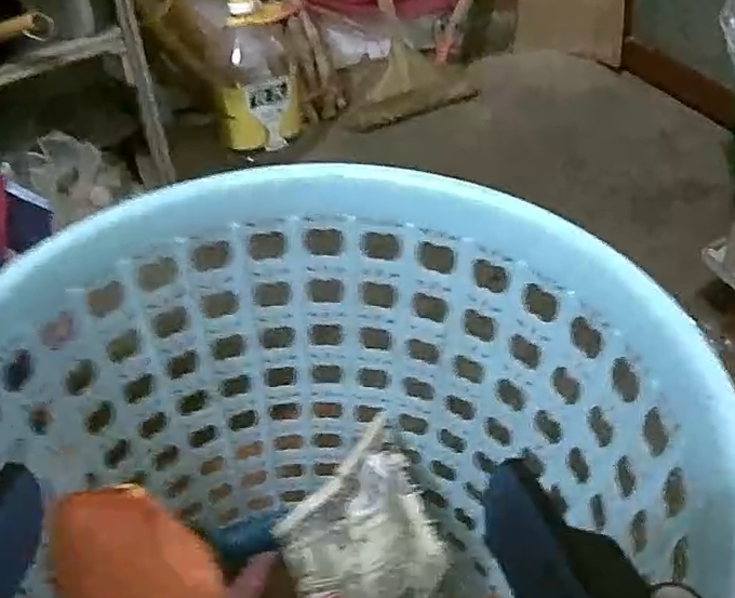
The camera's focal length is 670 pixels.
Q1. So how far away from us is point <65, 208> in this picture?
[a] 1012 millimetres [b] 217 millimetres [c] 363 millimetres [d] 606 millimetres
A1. a

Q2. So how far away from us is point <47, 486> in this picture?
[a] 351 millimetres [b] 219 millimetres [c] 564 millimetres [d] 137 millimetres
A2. b

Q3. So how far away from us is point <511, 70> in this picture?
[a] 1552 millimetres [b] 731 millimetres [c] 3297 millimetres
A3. a

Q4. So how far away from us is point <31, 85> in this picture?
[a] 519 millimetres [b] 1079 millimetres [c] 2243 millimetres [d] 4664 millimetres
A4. b

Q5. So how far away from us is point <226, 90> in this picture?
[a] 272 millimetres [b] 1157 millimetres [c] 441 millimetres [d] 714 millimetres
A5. b

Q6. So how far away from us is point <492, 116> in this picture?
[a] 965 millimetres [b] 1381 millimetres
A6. b

